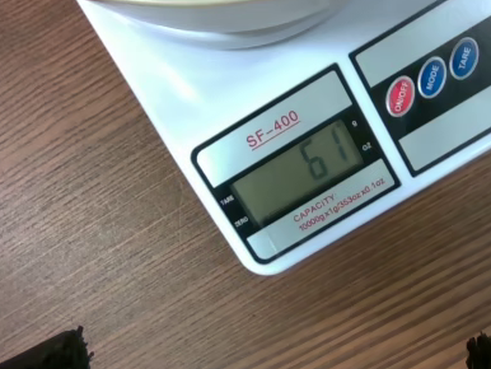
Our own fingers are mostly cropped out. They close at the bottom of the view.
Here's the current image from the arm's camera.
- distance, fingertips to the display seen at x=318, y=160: 89 millimeters
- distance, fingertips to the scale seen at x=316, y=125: 96 millimeters
